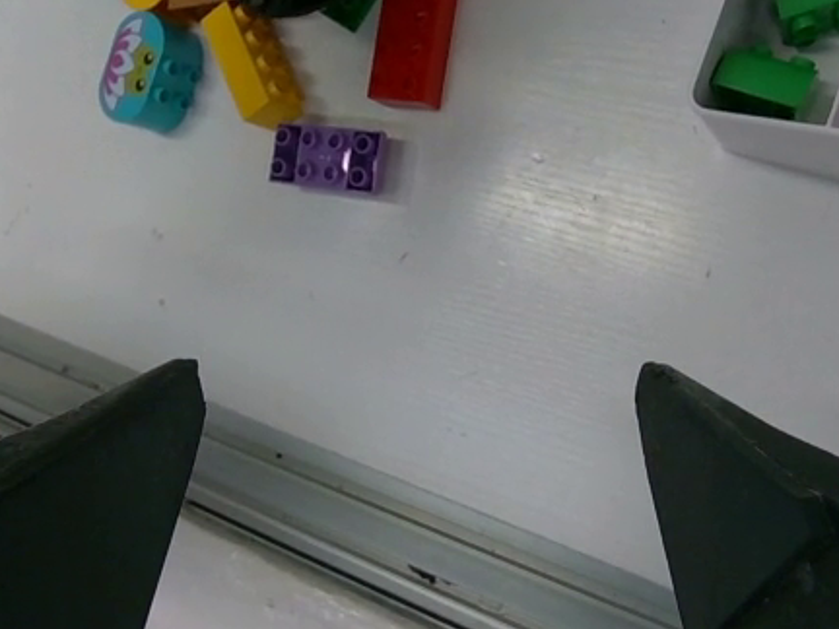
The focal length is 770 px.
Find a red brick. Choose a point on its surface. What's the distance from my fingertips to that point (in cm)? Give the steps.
Where the fingertips would meet: pixel (416, 379), depth ~ 14.9 cm
Red brick: pixel (414, 35), depth ~ 36.3 cm
Forward = object depth - fingertip depth = 36.3 - 14.9 = 21.4 cm
Right of the fingertips ~ -0.9 cm
Down from the fingertips ~ -13.6 cm
Total distance = sqrt(forward**2 + right**2 + down**2) = sqrt(21.4**2 + (-0.9)**2 + (-13.6)**2) = 25.4 cm
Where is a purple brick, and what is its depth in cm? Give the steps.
Position in the image: (327, 156)
Edges: (324, 191), (331, 127)
Apparent size = sqrt((331 - 324)**2 + (191 - 127)**2) = 64 px
Real size ~ 3.2 cm
Depth = focal length * real size / apparent size = 770 * 3.2 / 64 = 38.5 cm
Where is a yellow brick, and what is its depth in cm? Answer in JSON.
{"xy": [253, 63], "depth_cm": 38.8}
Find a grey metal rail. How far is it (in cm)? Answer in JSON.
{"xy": [391, 501], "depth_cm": 38.9}
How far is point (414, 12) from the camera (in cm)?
36.4
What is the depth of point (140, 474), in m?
0.121
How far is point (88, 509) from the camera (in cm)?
10.4
